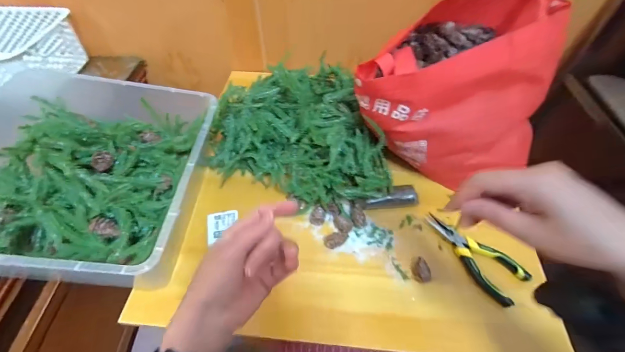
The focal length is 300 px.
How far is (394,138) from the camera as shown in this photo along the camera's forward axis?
0.52m

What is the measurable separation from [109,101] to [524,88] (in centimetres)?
73.0

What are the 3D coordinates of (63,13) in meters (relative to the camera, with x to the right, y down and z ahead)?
(-0.561, -0.365, 0.676)

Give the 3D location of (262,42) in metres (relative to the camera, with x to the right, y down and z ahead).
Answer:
(-0.120, -0.322, 0.729)

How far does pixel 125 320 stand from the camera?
413 millimetres

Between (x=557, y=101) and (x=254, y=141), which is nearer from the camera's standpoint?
(x=254, y=141)

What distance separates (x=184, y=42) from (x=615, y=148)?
1.02 metres

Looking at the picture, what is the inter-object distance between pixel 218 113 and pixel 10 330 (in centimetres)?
51.1

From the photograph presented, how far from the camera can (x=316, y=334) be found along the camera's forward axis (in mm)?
462

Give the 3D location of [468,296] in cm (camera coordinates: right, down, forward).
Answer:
(22.3, 17.3, 43.2)

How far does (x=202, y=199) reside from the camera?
527mm

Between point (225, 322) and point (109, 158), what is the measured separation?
285 mm

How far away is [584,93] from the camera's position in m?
0.67

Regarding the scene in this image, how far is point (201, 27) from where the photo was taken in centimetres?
77.1

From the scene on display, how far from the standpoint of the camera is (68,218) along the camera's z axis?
14.55 inches

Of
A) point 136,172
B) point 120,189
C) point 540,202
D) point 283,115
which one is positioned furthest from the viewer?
point 283,115

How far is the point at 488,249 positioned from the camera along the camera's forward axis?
46.1 centimetres

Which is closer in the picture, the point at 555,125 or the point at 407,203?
the point at 407,203

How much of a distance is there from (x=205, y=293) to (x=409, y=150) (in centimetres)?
38.3

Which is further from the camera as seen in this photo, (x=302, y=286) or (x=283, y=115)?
(x=283, y=115)

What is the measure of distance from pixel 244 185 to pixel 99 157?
0.23m

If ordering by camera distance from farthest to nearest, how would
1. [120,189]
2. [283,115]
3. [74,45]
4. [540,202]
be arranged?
1. [74,45]
2. [283,115]
3. [120,189]
4. [540,202]

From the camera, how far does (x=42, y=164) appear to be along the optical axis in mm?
340
